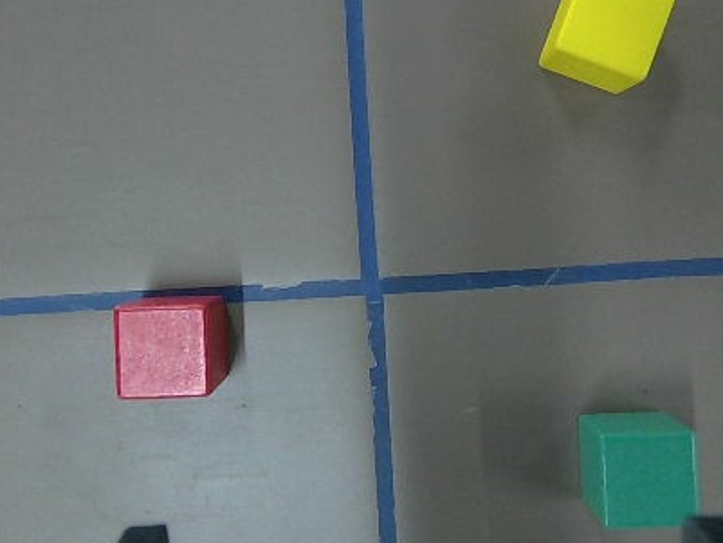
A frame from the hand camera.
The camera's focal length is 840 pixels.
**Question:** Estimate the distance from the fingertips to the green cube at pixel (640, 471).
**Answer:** roughly 12 in

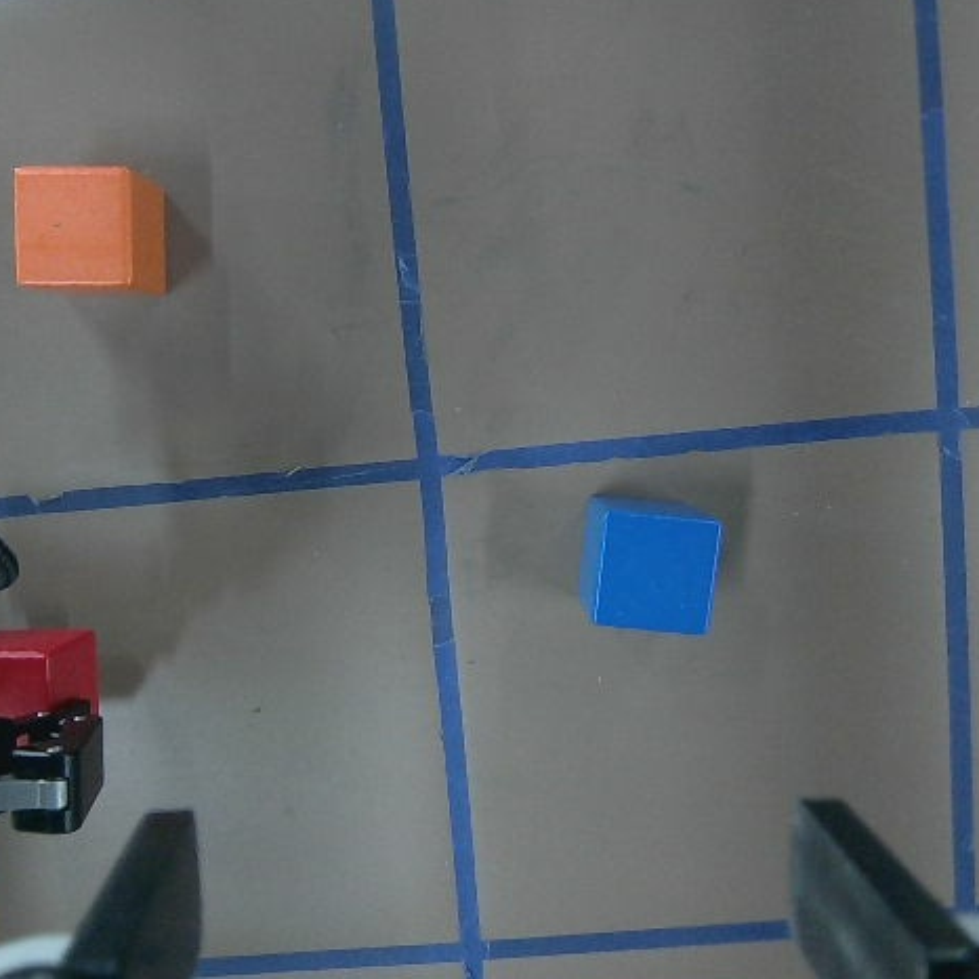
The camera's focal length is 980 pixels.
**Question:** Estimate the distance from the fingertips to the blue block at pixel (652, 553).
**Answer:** roughly 10 in

